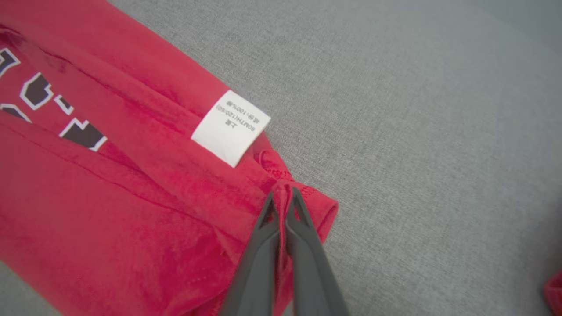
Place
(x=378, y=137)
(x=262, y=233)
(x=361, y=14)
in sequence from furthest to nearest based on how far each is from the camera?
(x=361, y=14), (x=378, y=137), (x=262, y=233)

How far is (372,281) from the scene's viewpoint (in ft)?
0.360

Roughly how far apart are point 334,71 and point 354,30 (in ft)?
0.168

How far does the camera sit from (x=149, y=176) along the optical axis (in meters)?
0.113

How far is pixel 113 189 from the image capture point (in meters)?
0.110

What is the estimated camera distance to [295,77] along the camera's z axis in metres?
0.147

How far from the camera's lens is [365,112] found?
0.142 meters

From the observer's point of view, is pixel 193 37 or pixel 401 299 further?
pixel 193 37

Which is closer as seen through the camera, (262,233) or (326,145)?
(262,233)

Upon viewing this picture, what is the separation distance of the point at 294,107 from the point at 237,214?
7.5cm

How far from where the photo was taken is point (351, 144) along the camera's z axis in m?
0.133

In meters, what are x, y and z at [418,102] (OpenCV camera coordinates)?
(0.097, -0.039, 0.151)

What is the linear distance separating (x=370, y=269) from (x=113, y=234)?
0.422 feet

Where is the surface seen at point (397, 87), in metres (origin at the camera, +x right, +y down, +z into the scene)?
(0.084, -0.050, 0.154)

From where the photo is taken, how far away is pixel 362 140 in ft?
0.440

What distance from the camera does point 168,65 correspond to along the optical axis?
0.130m

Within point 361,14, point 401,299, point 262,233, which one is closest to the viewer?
point 262,233

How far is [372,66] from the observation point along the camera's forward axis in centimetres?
15.8

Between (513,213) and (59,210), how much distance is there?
257 mm

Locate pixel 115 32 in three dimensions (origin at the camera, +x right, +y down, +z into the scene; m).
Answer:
(-0.109, -0.083, 0.139)

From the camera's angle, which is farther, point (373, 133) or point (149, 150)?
point (373, 133)

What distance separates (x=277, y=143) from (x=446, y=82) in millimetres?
142

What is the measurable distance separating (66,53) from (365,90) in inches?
7.53
